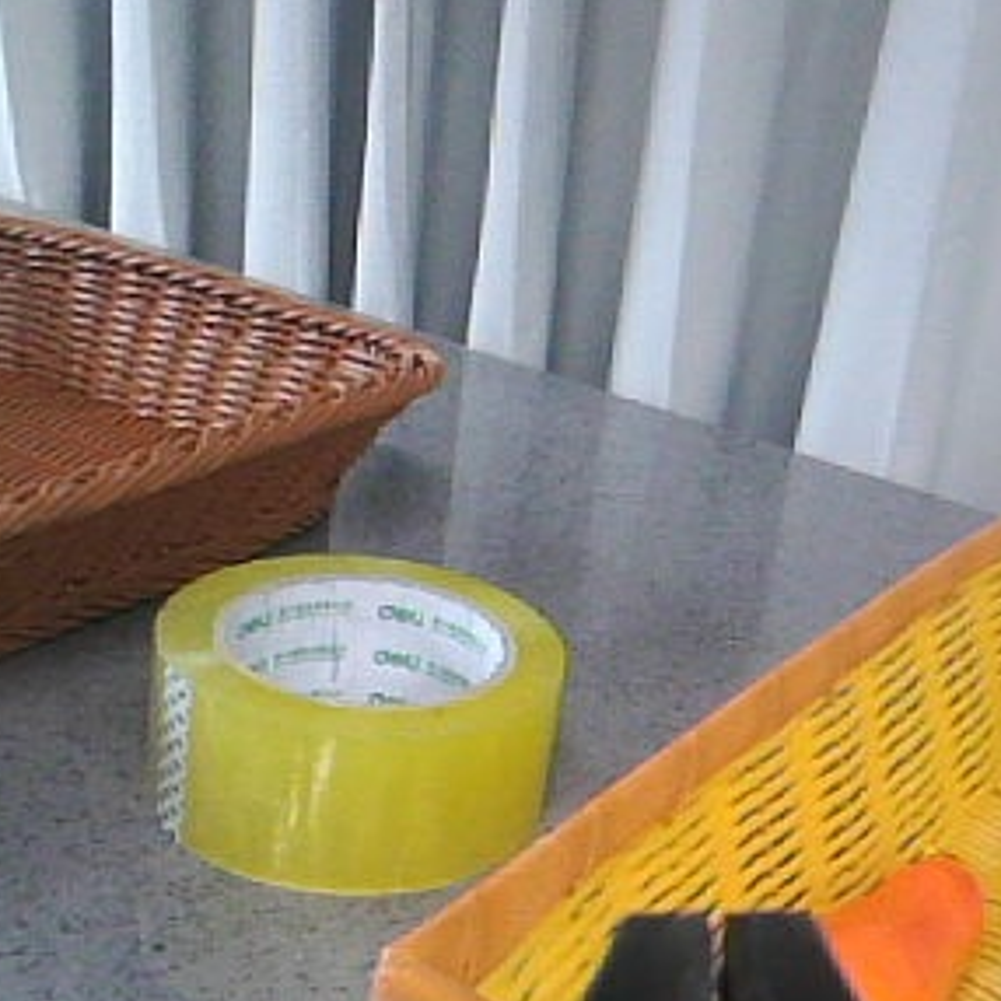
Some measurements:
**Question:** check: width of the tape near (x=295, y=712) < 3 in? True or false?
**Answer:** False.

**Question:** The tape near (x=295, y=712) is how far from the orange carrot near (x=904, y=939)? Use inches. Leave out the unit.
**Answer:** 6.3

